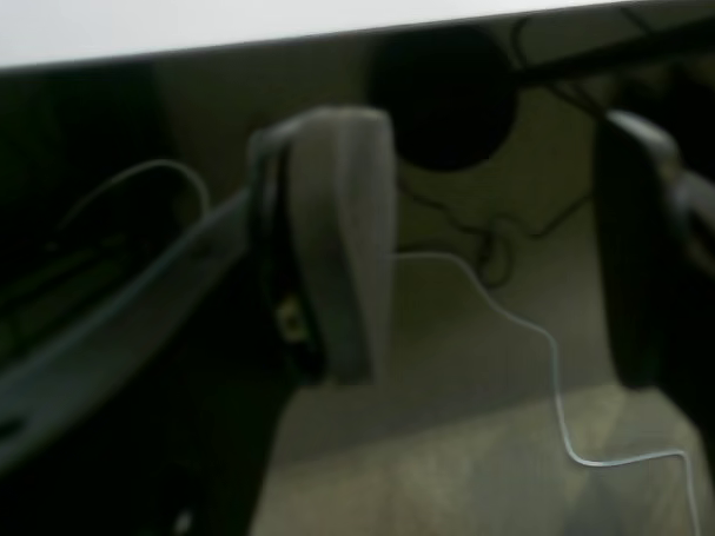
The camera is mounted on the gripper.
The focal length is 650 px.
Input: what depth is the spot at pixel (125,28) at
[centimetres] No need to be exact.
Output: 19 cm
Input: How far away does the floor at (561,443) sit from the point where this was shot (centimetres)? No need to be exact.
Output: 108 cm
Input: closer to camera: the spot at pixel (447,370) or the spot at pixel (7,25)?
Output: The spot at pixel (7,25)
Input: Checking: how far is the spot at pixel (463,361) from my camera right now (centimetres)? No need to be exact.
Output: 104 cm
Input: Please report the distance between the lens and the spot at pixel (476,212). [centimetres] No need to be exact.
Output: 99 cm
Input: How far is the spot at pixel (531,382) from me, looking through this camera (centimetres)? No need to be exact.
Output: 105 cm
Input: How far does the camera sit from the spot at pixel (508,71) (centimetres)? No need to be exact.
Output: 94 cm
